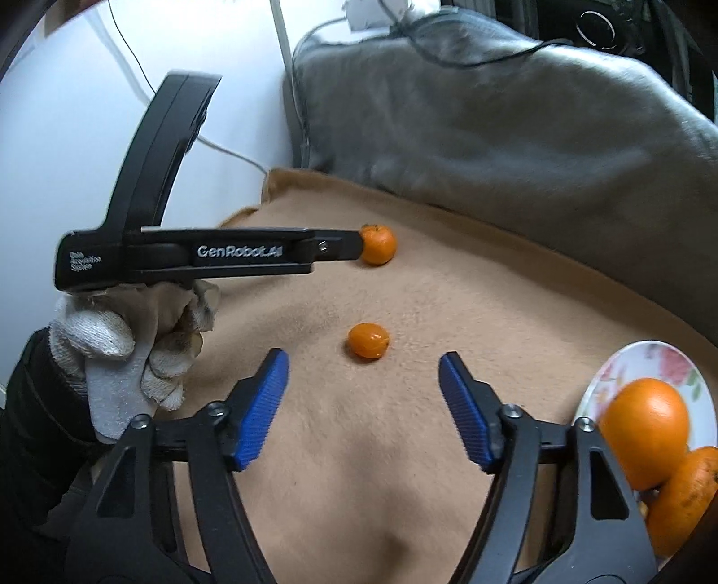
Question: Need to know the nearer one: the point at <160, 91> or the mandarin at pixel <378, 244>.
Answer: The point at <160, 91>

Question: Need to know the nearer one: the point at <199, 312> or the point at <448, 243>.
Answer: The point at <199, 312>

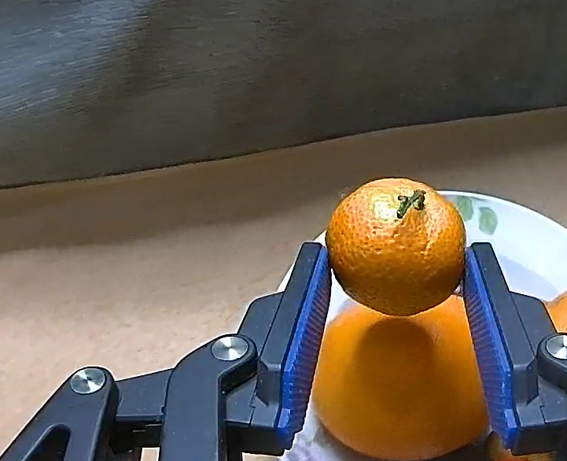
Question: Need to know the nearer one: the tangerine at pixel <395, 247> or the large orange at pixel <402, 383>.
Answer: The tangerine

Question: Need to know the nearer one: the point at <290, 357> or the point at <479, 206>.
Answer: The point at <290, 357>

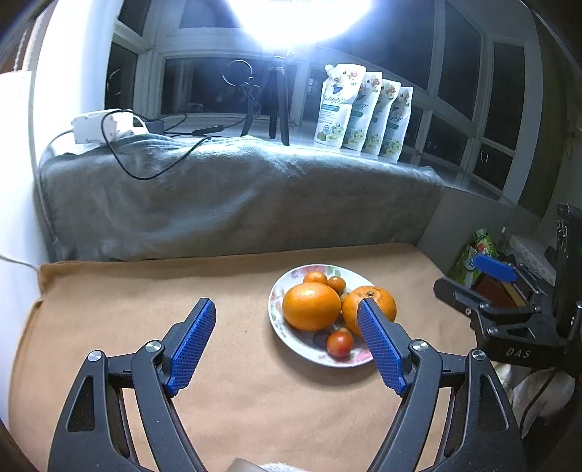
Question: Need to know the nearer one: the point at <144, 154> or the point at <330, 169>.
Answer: The point at <144, 154>

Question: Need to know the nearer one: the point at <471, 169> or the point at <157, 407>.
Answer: The point at <157, 407>

